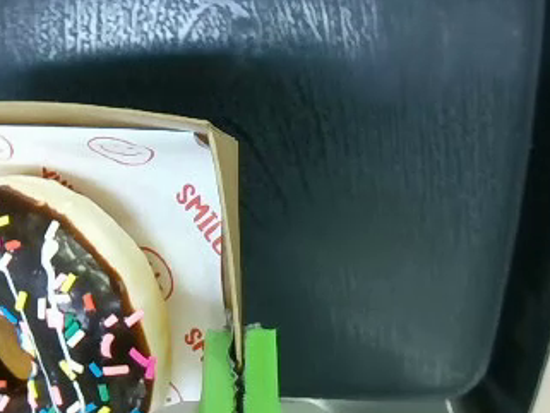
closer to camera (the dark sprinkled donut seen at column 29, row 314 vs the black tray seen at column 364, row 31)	The dark sprinkled donut
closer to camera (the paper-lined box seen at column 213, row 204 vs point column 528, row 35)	The paper-lined box seen at column 213, row 204
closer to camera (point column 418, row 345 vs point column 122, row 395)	Point column 122, row 395
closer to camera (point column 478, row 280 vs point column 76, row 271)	Point column 76, row 271
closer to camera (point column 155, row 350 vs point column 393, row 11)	Point column 155, row 350
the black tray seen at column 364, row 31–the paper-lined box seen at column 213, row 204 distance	0.130 m
